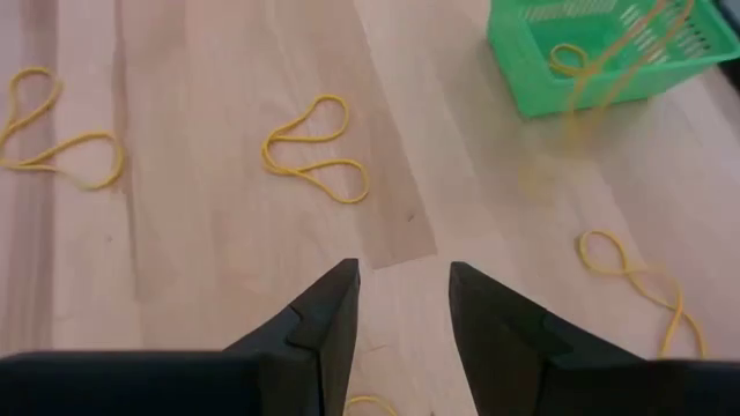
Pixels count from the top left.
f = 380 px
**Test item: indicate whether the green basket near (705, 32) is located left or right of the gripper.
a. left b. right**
b.

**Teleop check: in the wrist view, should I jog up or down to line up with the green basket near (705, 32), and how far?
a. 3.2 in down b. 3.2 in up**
b.

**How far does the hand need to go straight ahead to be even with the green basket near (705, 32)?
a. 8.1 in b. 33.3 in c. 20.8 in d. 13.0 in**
a.

